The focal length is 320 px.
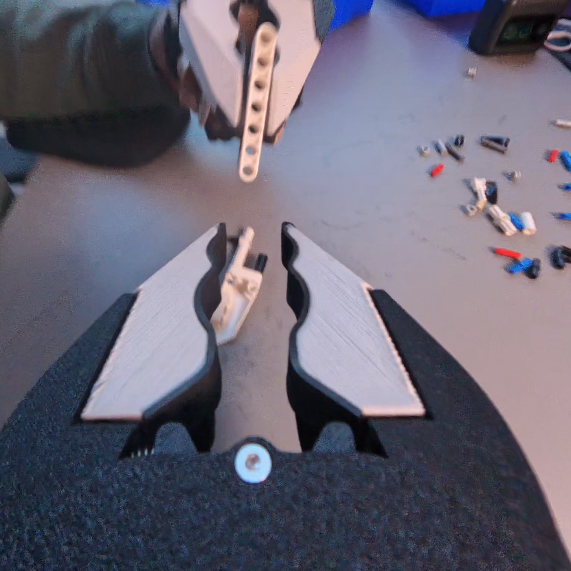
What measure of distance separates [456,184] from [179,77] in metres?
0.240

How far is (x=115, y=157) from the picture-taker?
26.7 cm

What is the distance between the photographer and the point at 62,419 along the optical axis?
60 millimetres

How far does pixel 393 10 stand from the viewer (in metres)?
0.468

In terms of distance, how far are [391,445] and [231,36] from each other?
0.499 feet

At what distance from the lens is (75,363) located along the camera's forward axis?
0.070 metres

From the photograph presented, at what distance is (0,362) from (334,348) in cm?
21.7

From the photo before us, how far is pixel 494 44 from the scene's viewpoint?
1.246 feet

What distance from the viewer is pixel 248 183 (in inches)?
10.63

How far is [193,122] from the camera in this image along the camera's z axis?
31.2 cm

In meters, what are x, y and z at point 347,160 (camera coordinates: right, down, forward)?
(0.056, -0.118, 0.290)

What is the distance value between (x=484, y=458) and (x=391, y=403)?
16 mm

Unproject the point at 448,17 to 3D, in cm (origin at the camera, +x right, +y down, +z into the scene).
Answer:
(23.5, -39.5, 45.3)

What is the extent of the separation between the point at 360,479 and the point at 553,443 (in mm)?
188

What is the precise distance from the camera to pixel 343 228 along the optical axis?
0.819 feet

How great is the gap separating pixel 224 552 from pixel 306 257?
0.270 ft

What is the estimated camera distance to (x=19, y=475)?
5.2 cm

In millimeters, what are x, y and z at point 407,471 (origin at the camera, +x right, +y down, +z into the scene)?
(19, 29, 56)
